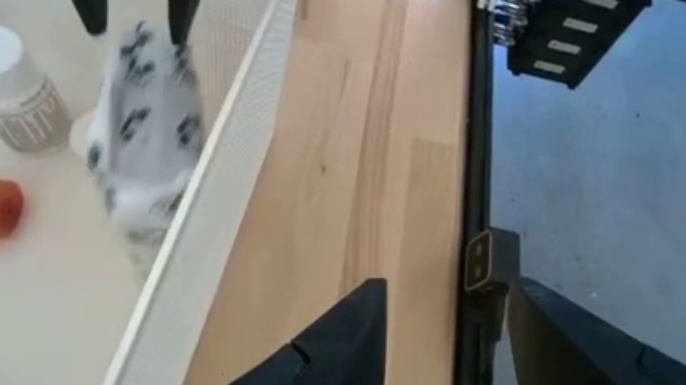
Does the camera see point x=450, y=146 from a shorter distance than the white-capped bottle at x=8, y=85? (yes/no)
No
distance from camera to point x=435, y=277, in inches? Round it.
17in
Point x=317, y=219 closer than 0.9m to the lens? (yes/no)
Yes
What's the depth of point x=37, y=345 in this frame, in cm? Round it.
36cm
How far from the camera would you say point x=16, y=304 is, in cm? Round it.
37cm
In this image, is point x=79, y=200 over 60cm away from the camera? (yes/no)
No
